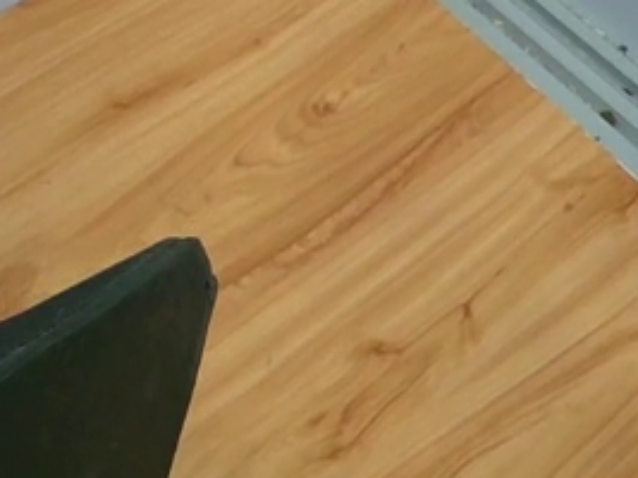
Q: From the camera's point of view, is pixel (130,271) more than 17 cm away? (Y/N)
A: N
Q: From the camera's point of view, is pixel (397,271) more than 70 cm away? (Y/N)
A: N
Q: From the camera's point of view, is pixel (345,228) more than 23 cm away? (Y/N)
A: Y
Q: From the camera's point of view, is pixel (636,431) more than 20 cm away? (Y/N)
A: Y
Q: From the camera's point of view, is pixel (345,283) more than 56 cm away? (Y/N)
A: N
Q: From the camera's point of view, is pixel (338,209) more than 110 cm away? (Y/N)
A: N
